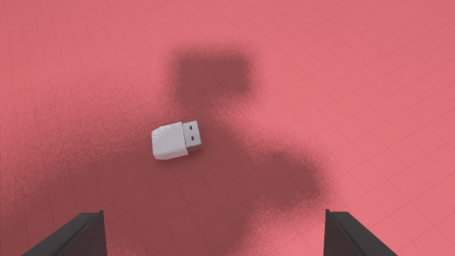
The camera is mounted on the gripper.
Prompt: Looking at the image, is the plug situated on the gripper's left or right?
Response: left

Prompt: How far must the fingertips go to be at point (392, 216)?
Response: about 0.106 metres

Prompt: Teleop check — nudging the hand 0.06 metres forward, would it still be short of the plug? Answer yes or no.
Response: yes

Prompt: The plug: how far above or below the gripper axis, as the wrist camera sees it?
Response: up: 0.009 metres

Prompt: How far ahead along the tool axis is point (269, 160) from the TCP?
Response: about 0.087 metres

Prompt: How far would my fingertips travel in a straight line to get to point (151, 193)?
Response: about 0.091 metres

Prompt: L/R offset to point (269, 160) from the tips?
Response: right: 0.029 metres

